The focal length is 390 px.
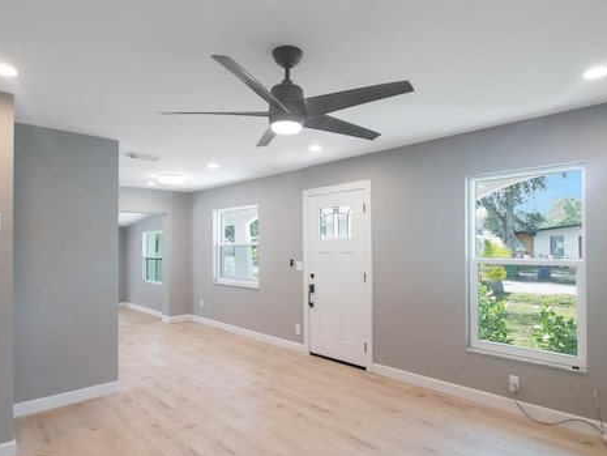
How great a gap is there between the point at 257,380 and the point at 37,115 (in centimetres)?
314

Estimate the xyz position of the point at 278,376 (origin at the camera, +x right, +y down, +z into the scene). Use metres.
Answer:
(-0.27, 1.64, 4.13)

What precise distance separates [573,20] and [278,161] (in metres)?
3.33

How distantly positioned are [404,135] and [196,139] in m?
2.02

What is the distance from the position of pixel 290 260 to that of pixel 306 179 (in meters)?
1.13

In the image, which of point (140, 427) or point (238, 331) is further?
point (238, 331)

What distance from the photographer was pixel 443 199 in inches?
151

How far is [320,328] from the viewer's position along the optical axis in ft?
16.0

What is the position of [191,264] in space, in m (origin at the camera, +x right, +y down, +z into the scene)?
(-2.11, 0.70, 7.17)

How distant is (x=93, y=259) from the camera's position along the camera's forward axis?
363 centimetres

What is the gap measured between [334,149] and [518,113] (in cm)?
180

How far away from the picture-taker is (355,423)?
302 centimetres

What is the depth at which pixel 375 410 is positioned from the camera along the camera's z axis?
3.27 metres

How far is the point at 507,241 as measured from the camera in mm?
3496

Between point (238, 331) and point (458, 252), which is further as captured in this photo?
point (238, 331)

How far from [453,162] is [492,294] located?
130cm

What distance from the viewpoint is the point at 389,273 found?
13.8ft

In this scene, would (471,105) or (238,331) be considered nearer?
(471,105)

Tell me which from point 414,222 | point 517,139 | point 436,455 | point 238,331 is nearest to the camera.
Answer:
point 436,455

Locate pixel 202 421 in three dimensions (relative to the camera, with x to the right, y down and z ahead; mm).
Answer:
(-822, 1581, 3055)

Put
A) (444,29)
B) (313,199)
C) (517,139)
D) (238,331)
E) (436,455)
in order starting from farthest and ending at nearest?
1. (238,331)
2. (313,199)
3. (517,139)
4. (436,455)
5. (444,29)

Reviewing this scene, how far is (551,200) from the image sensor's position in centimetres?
326

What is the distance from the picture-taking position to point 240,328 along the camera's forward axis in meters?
6.06
